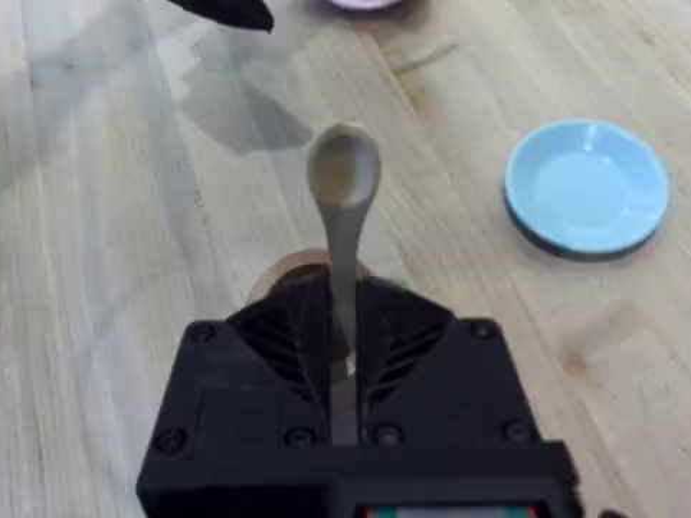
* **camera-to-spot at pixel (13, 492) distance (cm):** 25.1
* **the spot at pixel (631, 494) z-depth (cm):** 22.3
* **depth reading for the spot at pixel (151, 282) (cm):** 28.9
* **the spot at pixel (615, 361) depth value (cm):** 24.5
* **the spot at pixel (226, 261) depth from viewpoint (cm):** 28.9
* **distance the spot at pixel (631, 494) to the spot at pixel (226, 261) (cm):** 21.9
